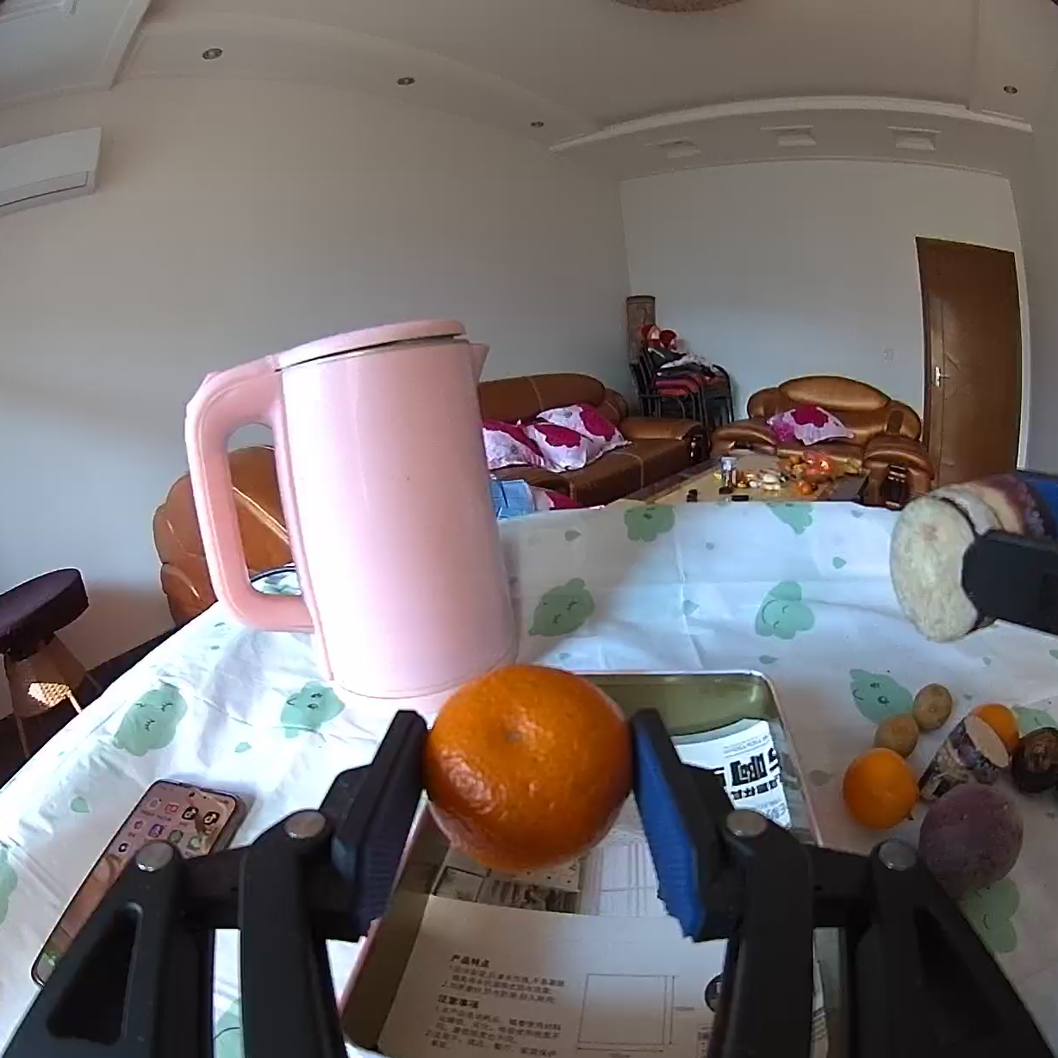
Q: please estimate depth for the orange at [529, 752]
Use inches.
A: 4 inches
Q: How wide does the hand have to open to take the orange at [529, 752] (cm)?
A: 4 centimeters
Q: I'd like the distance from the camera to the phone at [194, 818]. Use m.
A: 0.22 meters
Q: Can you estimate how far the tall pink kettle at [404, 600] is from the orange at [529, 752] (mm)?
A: 212 millimeters
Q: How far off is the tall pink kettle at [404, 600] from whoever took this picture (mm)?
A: 297 millimeters
